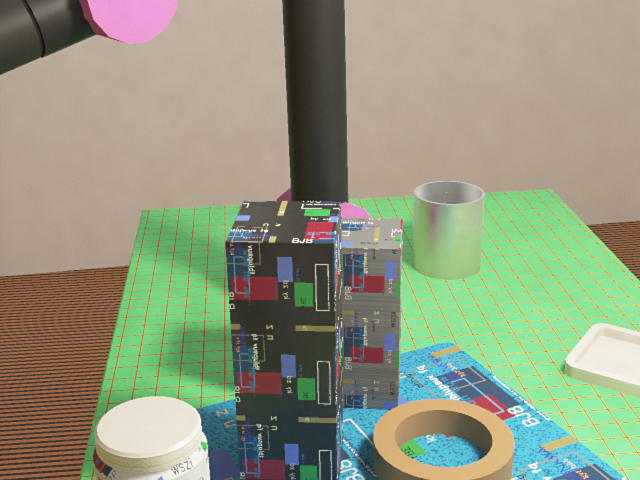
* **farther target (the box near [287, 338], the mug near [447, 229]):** mug
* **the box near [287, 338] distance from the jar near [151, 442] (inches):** 4.6
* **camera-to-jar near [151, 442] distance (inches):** 22.8
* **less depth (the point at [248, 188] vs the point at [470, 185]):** point at [470, 185]
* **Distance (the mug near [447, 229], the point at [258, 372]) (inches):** 16.5
